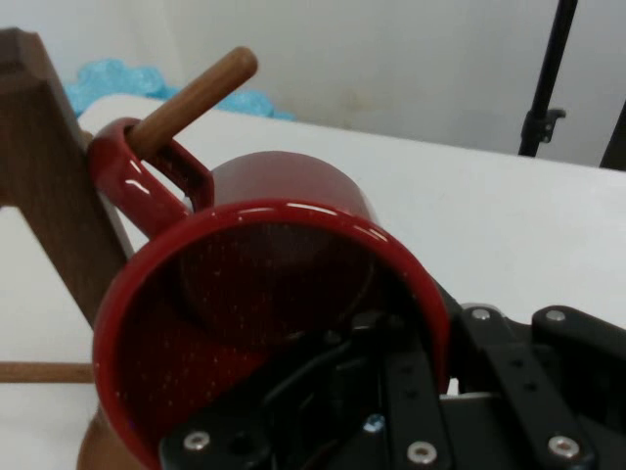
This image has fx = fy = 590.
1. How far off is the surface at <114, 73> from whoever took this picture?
approx. 76.4 centimetres
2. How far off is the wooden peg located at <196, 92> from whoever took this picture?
approx. 17.4 centimetres
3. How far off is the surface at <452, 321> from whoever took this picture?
approx. 15.5 centimetres
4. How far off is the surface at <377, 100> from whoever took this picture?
approx. 105.6 centimetres
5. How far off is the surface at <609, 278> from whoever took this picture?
approx. 46.7 centimetres
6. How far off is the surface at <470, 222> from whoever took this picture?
approx. 51.2 centimetres
